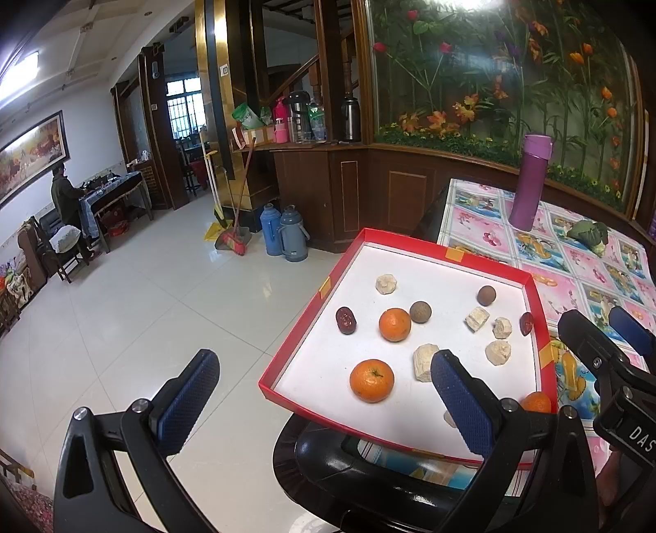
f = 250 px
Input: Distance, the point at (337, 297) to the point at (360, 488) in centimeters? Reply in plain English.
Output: 19.8 cm or so.
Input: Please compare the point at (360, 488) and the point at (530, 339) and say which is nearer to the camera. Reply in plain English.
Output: The point at (360, 488).
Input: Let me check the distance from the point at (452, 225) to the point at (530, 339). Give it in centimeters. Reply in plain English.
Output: It comes to 26.6 cm.
